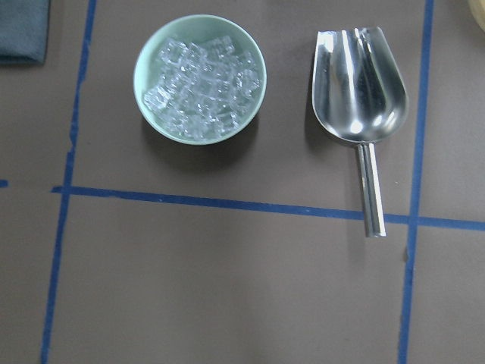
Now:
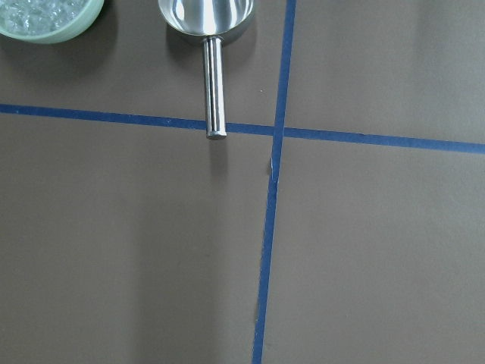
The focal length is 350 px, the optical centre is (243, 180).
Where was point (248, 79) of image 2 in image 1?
[383, 171]
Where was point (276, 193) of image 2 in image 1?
[412, 280]
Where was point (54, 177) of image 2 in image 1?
[196, 263]
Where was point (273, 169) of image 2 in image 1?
[409, 256]
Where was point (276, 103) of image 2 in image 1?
[410, 194]
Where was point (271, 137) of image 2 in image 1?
[406, 226]
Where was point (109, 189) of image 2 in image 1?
[250, 275]
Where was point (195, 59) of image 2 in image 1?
[333, 152]
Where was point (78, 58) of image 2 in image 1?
[220, 149]
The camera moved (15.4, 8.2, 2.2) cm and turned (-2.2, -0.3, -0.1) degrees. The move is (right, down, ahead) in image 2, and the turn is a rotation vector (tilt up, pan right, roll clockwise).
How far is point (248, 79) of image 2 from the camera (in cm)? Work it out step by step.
In image 1: (383, 171)
Lens distortion: small
Corrected for the turn = (383, 171) rotated by (2.2, 0.3, 0.1) degrees = (385, 158)
Disparity in x = 385 - 248 = 137 px
Pixels from centre = 385 - 243 = 142 px
Depth = (focal length * move right - pixels from centre * move ahead) / disparity = (350 * 15.4 - 142 * 2.2) / 137 = (5390 - 312.4) / 137 = 5077.6 / 137 = 37.1 cm
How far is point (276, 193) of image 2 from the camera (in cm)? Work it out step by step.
In image 1: (412, 280)
Lens distortion: small
Corrected for the turn = (412, 280) rotated by (2.2, 0.3, 0.1) degrees = (412, 266)
Disparity in x = 412 - 276 = 136 px
Pixels from centre = 412 - 243 = 169 px
Depth = (focal length * move right - pixels from centre * move ahead) / disparity = (350 * 15.4 - 169 * 2.2) / 136 = (5390 - 371.8) / 136 = 5018.2 / 136 = 36.9 cm
